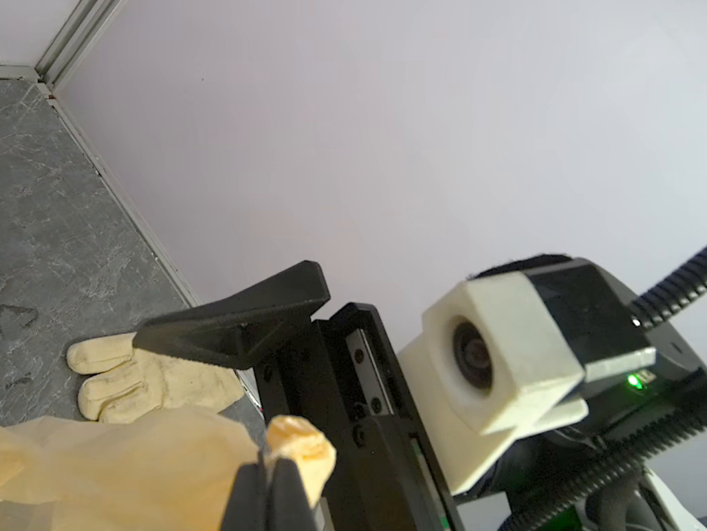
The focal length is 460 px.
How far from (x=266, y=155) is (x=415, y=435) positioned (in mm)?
528

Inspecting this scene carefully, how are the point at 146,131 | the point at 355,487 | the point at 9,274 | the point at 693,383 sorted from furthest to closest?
1. the point at 146,131
2. the point at 9,274
3. the point at 693,383
4. the point at 355,487

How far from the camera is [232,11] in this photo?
1.959ft

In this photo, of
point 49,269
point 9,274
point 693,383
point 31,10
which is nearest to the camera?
point 693,383

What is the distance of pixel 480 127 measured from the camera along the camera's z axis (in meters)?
0.606

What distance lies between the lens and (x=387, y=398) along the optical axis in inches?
7.81

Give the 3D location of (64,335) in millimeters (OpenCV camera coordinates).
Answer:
(-318, 74, 466)

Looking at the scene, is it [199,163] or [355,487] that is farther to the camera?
[199,163]

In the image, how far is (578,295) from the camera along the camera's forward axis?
0.145 meters

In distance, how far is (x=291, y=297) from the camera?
0.187 m

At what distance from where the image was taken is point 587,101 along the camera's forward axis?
58.4 cm

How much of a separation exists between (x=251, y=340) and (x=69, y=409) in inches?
14.11

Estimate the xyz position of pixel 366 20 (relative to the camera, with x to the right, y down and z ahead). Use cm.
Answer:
(1.4, -29.0, 58.2)

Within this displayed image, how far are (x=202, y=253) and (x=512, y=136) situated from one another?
462 millimetres

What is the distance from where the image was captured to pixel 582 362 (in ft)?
0.441

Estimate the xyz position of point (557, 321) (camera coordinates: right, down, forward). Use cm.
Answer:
(5.2, 1.3, 13.8)

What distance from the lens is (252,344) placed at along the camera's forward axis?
7.89 inches

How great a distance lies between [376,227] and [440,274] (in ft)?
0.339

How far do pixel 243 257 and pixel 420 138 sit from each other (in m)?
0.305

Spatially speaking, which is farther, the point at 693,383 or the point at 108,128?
the point at 108,128

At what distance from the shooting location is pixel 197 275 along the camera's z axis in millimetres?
731

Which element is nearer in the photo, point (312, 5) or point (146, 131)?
point (312, 5)

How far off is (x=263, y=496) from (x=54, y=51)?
785 mm
